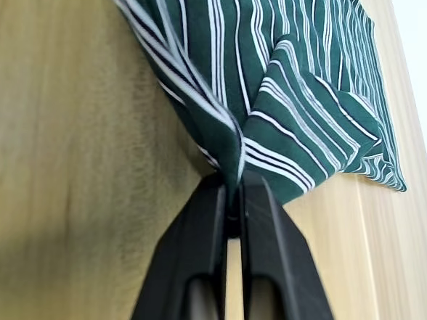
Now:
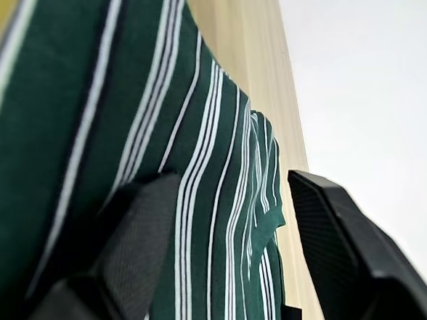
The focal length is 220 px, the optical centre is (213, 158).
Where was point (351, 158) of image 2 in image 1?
out of view
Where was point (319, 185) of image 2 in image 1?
on the gripper
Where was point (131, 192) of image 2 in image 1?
on the gripper
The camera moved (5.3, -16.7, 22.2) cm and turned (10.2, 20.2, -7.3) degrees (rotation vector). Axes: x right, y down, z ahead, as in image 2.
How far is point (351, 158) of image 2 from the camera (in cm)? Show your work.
Match in image 1: out of view, so can't triangulate
Depth by eye ≈ 57.5 cm
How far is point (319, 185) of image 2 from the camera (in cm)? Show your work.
Match in image 1: it moves with the camera, so can't triangulate
Depth by eye ≈ 7.3 cm
